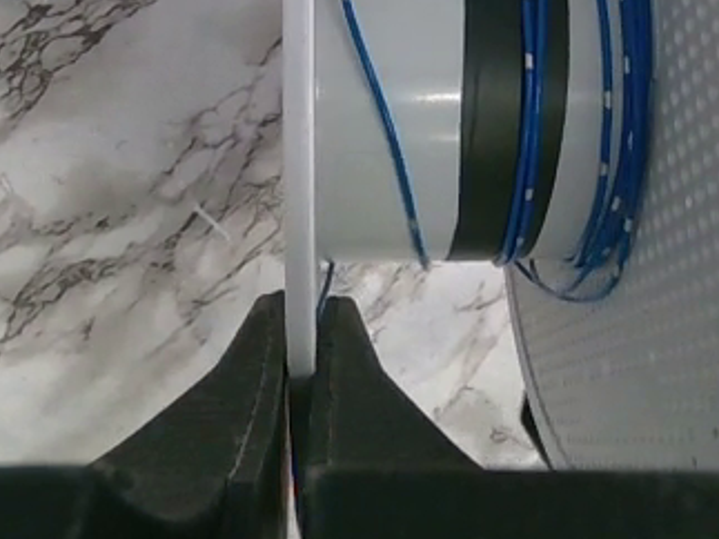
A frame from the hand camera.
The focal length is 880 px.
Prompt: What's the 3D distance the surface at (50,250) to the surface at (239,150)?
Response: 7.6 centimeters

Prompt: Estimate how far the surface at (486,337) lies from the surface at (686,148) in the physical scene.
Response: 27.3 centimeters

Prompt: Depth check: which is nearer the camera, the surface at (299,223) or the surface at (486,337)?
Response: the surface at (299,223)

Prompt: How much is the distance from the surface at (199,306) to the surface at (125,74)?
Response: 8.7 centimeters

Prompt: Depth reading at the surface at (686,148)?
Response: 14.6 centimeters

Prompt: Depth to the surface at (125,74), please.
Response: 28.6 centimeters

